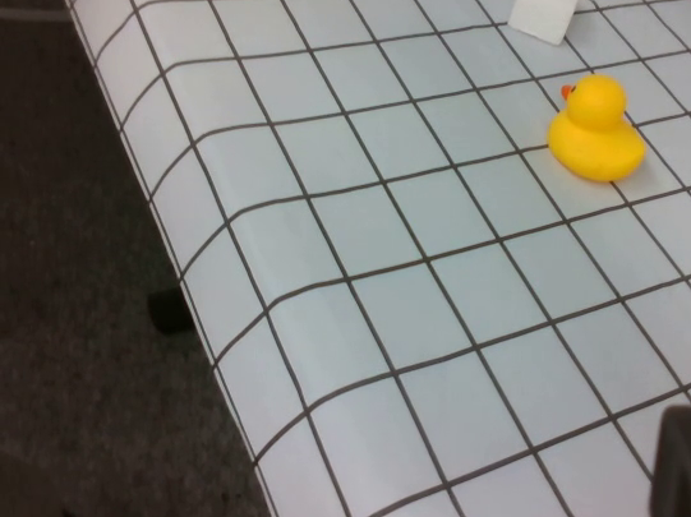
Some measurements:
### the yellow duck, width
Give it in cm. Just the number.
3.9

### Tell me the distance from the viewpoint to the yellow duck. Give it in cm. Just the number.
39.3

